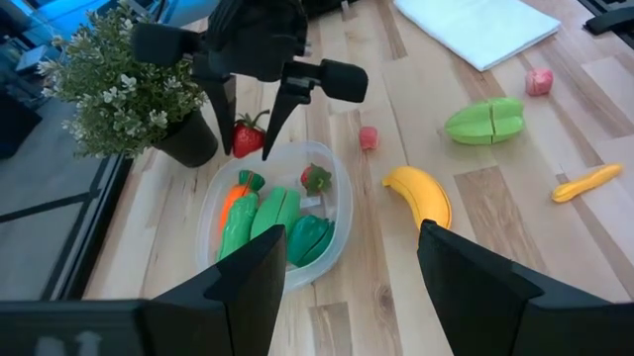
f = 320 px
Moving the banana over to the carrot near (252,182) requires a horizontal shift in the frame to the left.
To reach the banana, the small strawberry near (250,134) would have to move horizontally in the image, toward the right.
